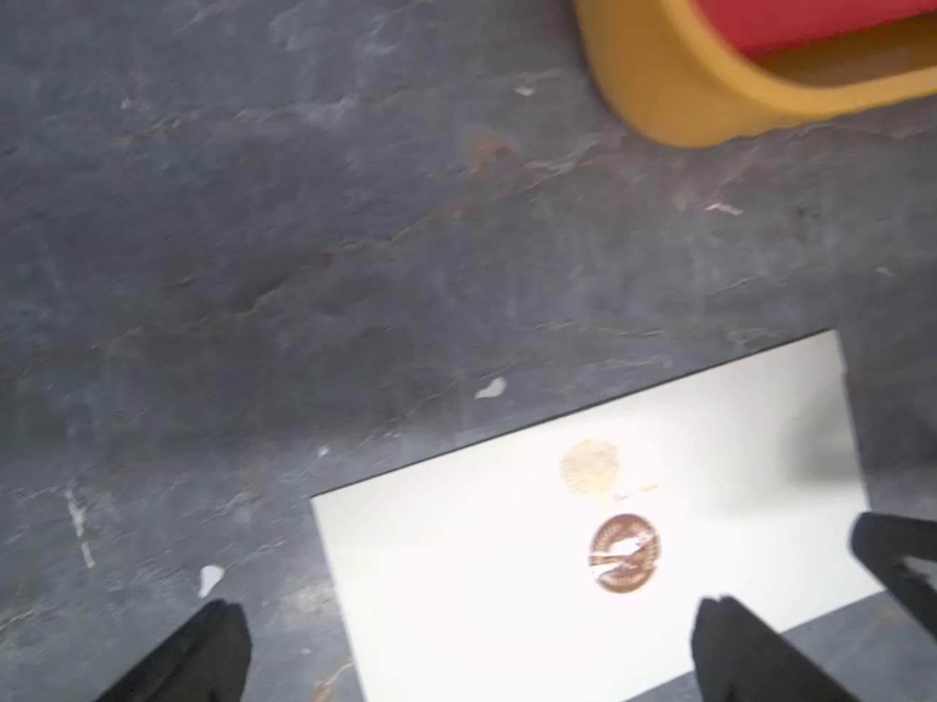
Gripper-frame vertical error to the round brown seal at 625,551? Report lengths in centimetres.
Down 7.1 cm
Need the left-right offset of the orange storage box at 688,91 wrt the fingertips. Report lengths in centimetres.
Right 6.4 cm
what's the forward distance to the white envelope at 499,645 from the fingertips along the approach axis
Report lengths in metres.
0.057 m
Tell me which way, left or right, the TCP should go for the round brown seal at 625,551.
Right
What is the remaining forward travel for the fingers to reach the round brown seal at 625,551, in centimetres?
7.7 cm
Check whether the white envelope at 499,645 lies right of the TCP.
Yes
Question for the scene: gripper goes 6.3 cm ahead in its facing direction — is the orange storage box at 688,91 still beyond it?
Yes
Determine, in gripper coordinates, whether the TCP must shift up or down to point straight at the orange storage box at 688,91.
Up
